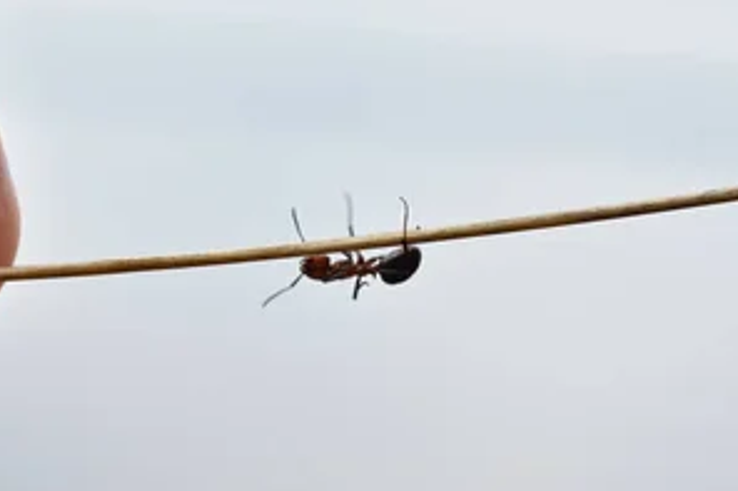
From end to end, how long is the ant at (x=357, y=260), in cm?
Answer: I'd put the ant at (x=357, y=260) at 1.3 cm.
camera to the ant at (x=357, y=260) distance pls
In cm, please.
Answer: It's 19.7 cm away.
